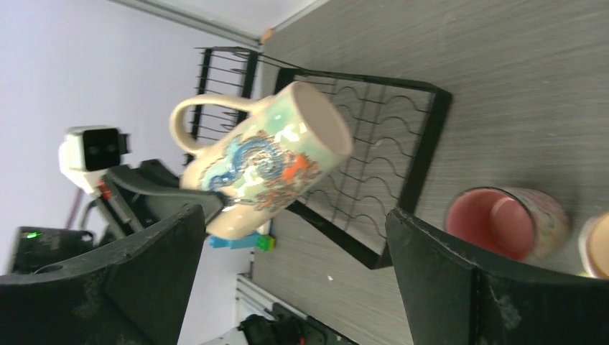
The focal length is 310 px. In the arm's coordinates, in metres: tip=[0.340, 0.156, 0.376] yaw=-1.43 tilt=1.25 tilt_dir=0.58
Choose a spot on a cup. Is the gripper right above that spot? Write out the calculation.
Cup: pixel (592, 242)
Where the gripper would land: (534, 219)
Offset right in the image ≈ 0.067 m
Offset up in the image ≈ -0.020 m
Image right, in the arm's axes = (cos(yaw), sin(yaw)) = (cos(-1.43), sin(-1.43)) = (0.140, -0.990)
Image up, in the arm's axes = (-sin(yaw), cos(yaw)) = (0.990, 0.140)
Move = offset right × image right + offset up × image up = 0.067 × (0.140, -0.990) + (-0.020) × (0.990, 0.140) = (-0.010, -0.069) m
Goal = tip + move = (0.340, 0.156) + (-0.010, -0.069) = (0.330, 0.087) m
Length of the move = √((-0.010)² + (-0.069)²) = 0.070 m
Lined up (within 0.02 m)? 0.070 ≥ 0.02, so no
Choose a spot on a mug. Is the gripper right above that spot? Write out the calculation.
Mug: pixel (288, 145)
Where the gripper would land: (534, 219)
Offset right in the image ≈ -0.059 m
Offset up in the image ≈ 0.052 m
Image right, in the arm's axes = (cos(yaw), sin(yaw)) = (cos(-1.43), sin(-1.43)) = (0.140, -0.990)
Image up, in the arm's axes = (-sin(yaw), cos(yaw)) = (0.990, 0.140)
Move = offset right × image right + offset up × image up = -0.059 × (0.140, -0.990) + 0.052 × (0.990, 0.140) = (0.043, 0.066) m
Goal = tip + move = (0.340, 0.156) + (0.043, 0.066) = (0.383, 0.222) m
Length of the move = √(0.043² + 0.066²) = 0.079 m
Lined up (within 0.02 m)? 0.079 ≥ 0.02, so no
